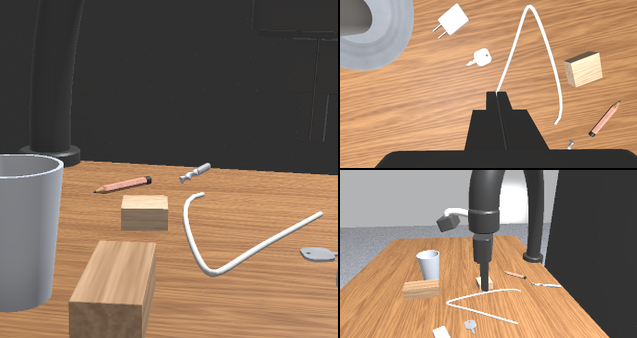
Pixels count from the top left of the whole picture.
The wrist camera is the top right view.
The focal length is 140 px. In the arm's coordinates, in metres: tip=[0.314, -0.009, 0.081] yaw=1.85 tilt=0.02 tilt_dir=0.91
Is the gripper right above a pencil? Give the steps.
Pencil: at (604, 119)
Going straight down, the gripper lands at: (492, 76)
Offset right in the picture ≈ 0.228 m
Offset up in the picture ≈ -0.093 m
Picture right, in the arm's axes = (cos(yaw), sin(yaw)) = (cos(1.85), sin(1.85)) = (-0.276, 0.961)
Picture up, in the arm's axes = (-sin(yaw), cos(yaw)) = (-0.961, -0.276)
Move = offset right · picture right + offset up · picture up = 0.228 · (-0.276, 0.961) + (-0.093) · (-0.961, -0.276) = (0.026, 0.245) m
Target = tip + move = (0.314, -0.009) + (0.026, 0.245) = (0.340, 0.236) m
Length of the move = √(0.026² + 0.245²) = 0.246 m
Lined up (within 0.02 m)? 0.246 ≥ 0.02, so no
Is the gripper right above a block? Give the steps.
Block: at (583, 68)
Going straight down, the gripper lands at: (492, 76)
Offset right in the picture ≈ 0.152 m
Offset up in the picture ≈ 0.017 m
Picture right, in the arm's axes = (cos(yaw), sin(yaw)) = (cos(1.85), sin(1.85)) = (-0.276, 0.961)
Picture up, in the arm's axes = (-sin(yaw), cos(yaw)) = (-0.961, -0.276)
Move = offset right · picture right + offset up · picture up = 0.152 · (-0.276, 0.961) + 0.017 · (-0.961, -0.276) = (-0.058, 0.141) m
Target = tip + move = (0.314, -0.009) + (-0.058, 0.141) = (0.256, 0.132) m
Length of the move = √((-0.058)² + 0.141²) = 0.152 m
Lined up (within 0.02 m)? 0.152 ≥ 0.02, so no
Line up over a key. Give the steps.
Key: at (481, 57)
Going straight down, the gripper lands at: (492, 76)
Offset right in the picture ≈ -0.019 m
Offset up in the picture ≈ 0.034 m
Picture right, in the arm's axes = (cos(yaw), sin(yaw)) = (cos(1.85), sin(1.85)) = (-0.276, 0.961)
Picture up, in the arm's axes = (-sin(yaw), cos(yaw)) = (-0.961, -0.276)
Move = offset right · picture right + offset up · picture up = -0.019 · (-0.276, 0.961) + 0.034 · (-0.961, -0.276) = (-0.027, -0.028) m
Target = tip + move = (0.314, -0.009) + (-0.027, -0.028) = (0.287, -0.037) m
Length of the move = √((-0.027)² + (-0.028)²) = 0.039 m
Lined up to begin with (within 0.02 m)? 0.039 ≥ 0.02, so no
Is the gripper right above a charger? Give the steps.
Charger: at (452, 20)
Going straight down, the gripper lands at: (492, 76)
Offset right in the picture ≈ -0.062 m
Offset up in the picture ≈ 0.093 m
Picture right, in the arm's axes = (cos(yaw), sin(yaw)) = (cos(1.85), sin(1.85)) = (-0.276, 0.961)
Picture up, in the arm's axes = (-sin(yaw), cos(yaw)) = (-0.961, -0.276)
Move = offset right · picture right + offset up · picture up = -0.062 · (-0.276, 0.961) + 0.093 · (-0.961, -0.276) = (-0.072, -0.085) m
Target = tip + move = (0.314, -0.009) + (-0.072, -0.085) = (0.242, -0.094) m
Length of the move = √((-0.072)² + (-0.085)²) = 0.111 m
Lined up (within 0.02 m)? 0.111 ≥ 0.02, so no
